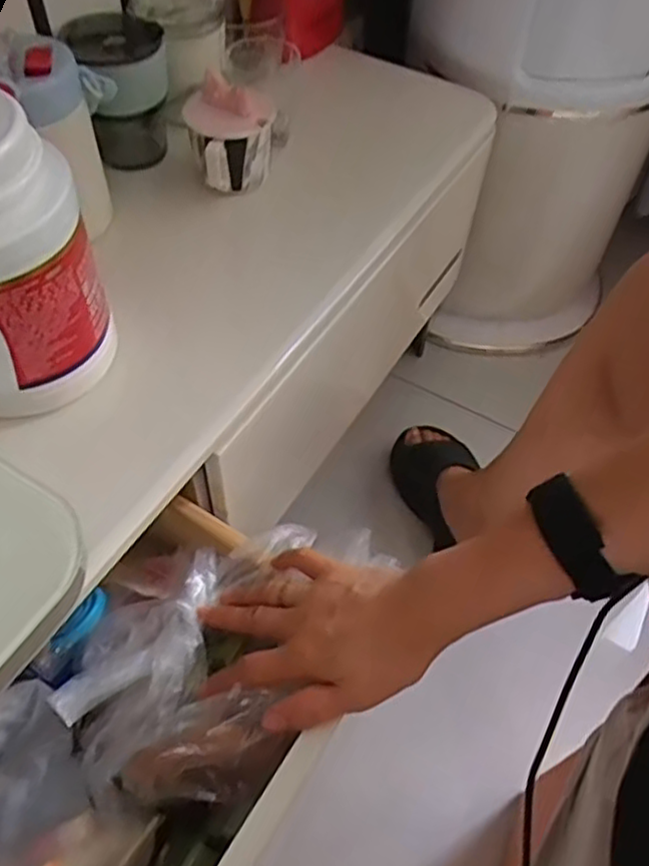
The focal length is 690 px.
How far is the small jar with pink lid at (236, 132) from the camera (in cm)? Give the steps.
Endpoints: (219, 73), (219, 192)
Actual size ≈ 10.7 cm
Apparent size = 192 − 73 = 119 px
Distance from the camera = focal length × actual size ÷ apparent size = 690 × 10.7 ÷ 119 = 62.0 cm
